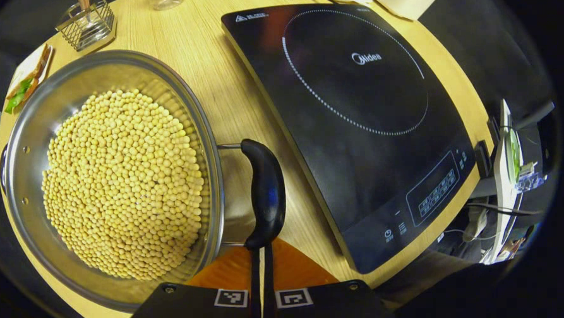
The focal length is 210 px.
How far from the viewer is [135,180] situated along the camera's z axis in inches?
5.90

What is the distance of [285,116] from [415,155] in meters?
0.14

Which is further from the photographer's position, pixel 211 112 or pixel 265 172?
pixel 211 112

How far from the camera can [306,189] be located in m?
0.19

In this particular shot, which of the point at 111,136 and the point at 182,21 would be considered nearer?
the point at 111,136

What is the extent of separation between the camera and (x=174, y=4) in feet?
0.69

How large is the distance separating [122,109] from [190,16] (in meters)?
0.23

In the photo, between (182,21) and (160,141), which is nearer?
(160,141)

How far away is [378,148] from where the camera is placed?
0.16 metres

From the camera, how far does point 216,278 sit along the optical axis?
0.08m

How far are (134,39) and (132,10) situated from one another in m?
0.14

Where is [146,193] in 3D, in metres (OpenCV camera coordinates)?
(-0.120, 0.038, 0.151)

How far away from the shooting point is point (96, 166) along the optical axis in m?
0.14

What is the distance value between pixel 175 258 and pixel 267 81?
195 mm

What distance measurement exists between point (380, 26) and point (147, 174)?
0.36m

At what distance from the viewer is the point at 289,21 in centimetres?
17.7

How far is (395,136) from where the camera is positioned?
168 mm

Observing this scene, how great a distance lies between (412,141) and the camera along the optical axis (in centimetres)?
17.0

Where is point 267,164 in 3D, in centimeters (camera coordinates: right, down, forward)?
(-0.9, 0.4, 11.9)

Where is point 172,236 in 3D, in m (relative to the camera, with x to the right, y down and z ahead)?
(-0.092, 0.080, 0.147)

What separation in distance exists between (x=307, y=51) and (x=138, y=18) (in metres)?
0.34
